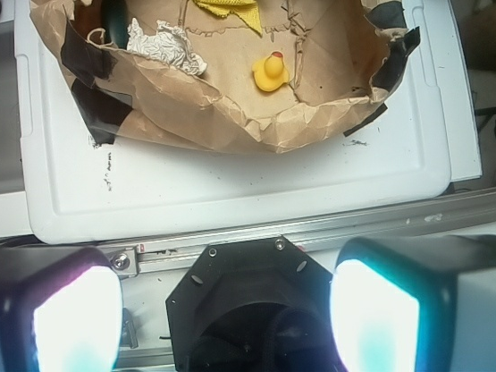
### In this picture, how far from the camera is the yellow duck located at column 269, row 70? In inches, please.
10.4

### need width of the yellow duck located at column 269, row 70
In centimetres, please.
2.9

